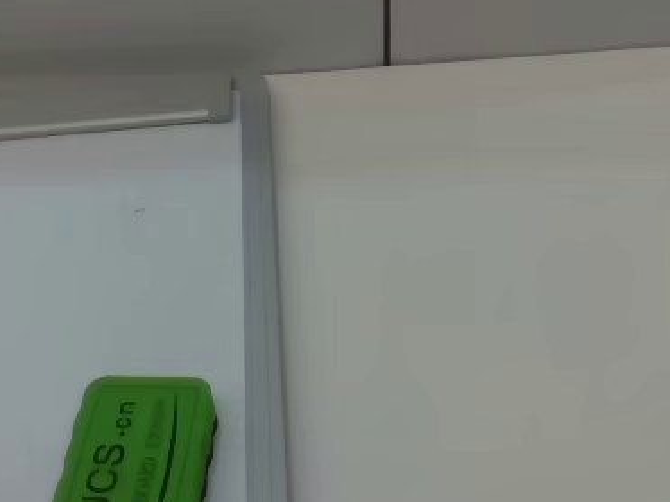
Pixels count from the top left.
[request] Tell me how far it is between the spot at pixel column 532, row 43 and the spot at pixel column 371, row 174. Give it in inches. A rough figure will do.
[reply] 6 inches or so.
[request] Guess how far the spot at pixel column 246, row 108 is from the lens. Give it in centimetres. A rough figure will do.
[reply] Around 63 centimetres.
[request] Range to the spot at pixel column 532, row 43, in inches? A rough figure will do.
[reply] Maybe 26 inches.
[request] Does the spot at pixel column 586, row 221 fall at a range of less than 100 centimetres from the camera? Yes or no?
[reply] yes
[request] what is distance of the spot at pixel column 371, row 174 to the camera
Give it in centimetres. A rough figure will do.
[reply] Somewhere near 58 centimetres.
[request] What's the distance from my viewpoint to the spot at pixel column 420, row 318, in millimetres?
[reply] 504 millimetres or so.
